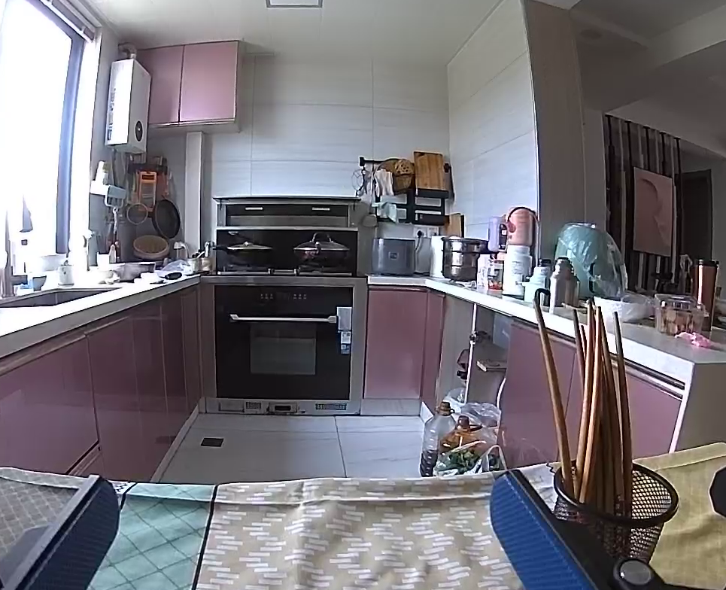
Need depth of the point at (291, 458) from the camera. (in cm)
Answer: about 201.3 cm
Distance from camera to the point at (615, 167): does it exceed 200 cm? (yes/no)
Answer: yes
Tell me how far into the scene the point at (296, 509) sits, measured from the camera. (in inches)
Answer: about 14.6 in
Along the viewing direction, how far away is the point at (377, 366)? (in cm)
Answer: about 259.5 cm
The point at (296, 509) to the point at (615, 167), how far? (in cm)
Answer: about 386.8 cm
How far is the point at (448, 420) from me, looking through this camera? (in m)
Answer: about 1.825 m
